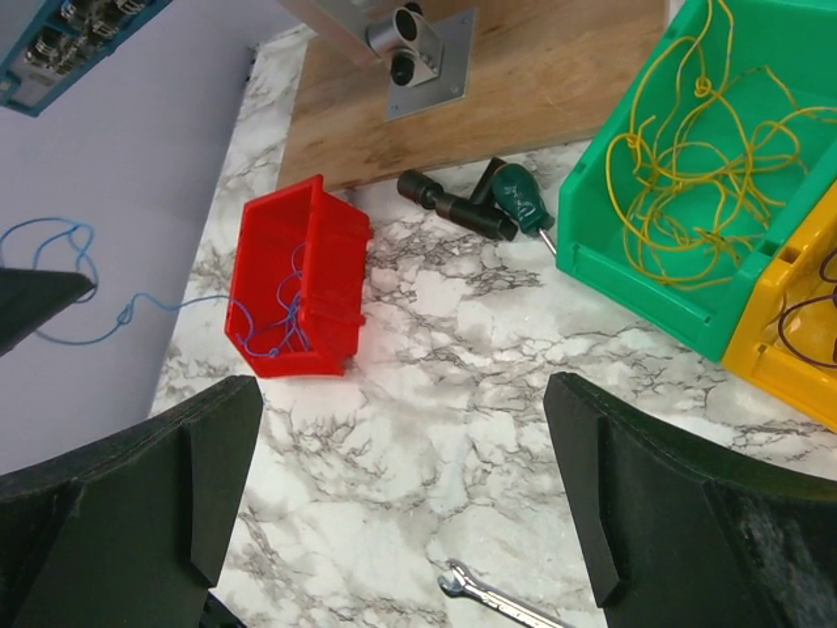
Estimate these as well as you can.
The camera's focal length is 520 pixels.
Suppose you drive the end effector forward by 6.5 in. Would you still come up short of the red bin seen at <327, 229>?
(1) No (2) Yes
2

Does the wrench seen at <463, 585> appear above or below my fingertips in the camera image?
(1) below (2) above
1

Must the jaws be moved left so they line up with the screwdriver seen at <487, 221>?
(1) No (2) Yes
1

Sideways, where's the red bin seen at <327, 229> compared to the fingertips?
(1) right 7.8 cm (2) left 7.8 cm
2

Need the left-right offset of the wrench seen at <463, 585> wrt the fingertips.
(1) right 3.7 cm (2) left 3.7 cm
1

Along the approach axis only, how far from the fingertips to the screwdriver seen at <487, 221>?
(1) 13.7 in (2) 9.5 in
2

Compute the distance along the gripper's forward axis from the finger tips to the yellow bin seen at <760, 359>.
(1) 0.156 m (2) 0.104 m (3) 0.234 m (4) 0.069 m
4

